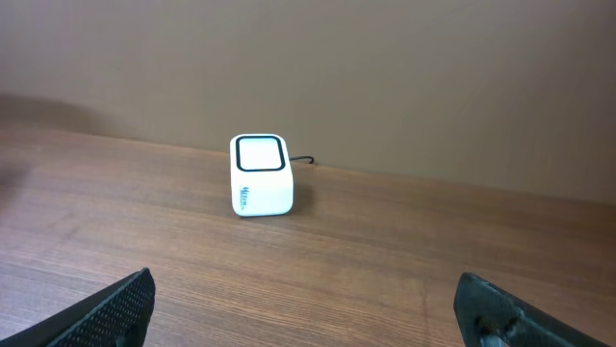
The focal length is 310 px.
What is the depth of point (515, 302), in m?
0.072
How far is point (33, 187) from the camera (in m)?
0.499
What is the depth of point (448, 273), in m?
0.375
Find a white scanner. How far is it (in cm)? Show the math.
Position in the image: (262, 174)
Edges: (231, 175), (292, 173)
Size in the image = √((292 - 231)² + (175 - 173)²) = 61 px
Actual size ≈ 8.7 cm
Depth = focal length · actual size / size in the image = 310 · 8.7 / 61 = 44.2 cm
